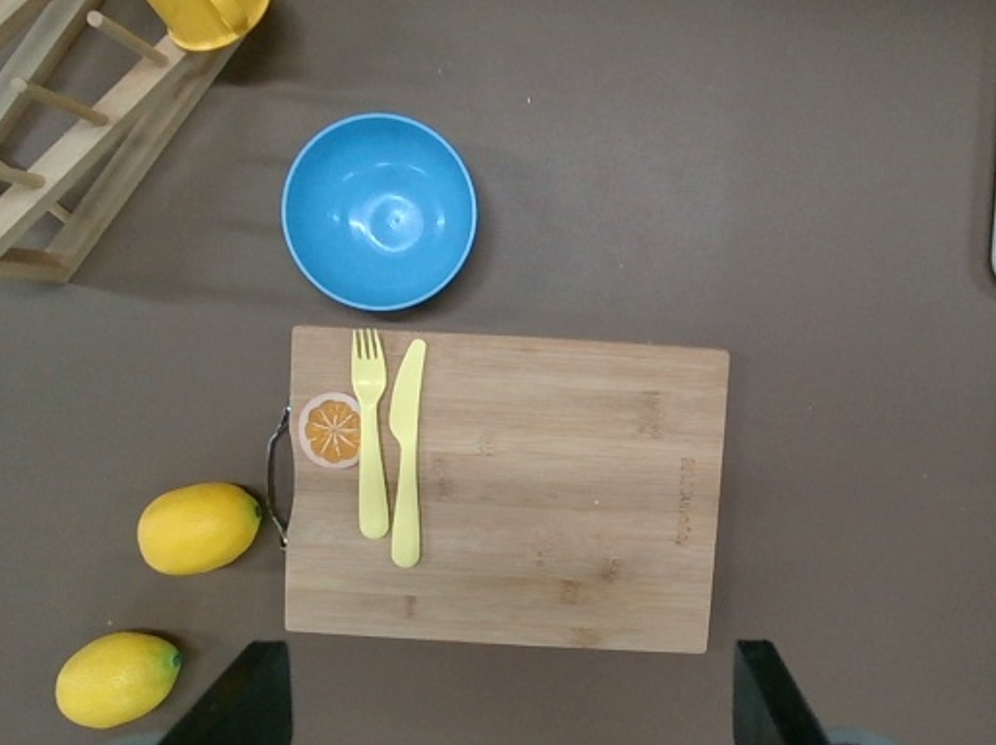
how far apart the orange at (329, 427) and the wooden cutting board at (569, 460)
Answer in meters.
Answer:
They're about 0.183 m apart.
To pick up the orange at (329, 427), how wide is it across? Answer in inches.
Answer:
1.9 in
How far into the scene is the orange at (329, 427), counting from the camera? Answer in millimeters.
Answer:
564 mm from the camera.
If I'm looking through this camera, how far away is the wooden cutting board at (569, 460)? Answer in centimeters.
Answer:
It's 57.2 cm away.
